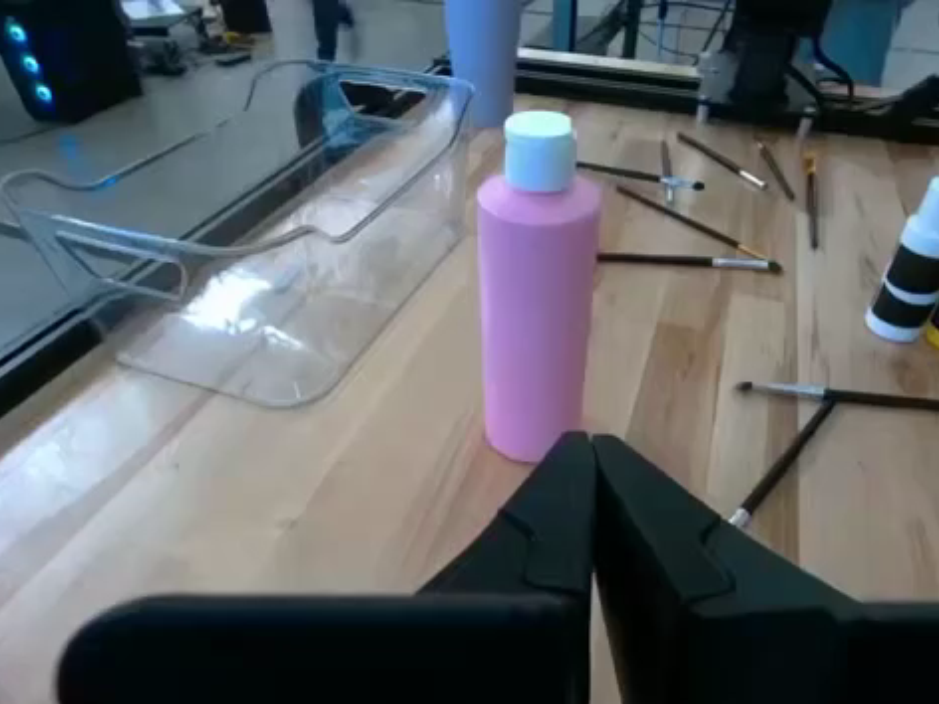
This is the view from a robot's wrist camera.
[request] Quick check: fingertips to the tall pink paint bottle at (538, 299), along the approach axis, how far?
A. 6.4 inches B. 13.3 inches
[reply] A
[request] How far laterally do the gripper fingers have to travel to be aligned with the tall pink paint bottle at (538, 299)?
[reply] Left: 0.3 inches.
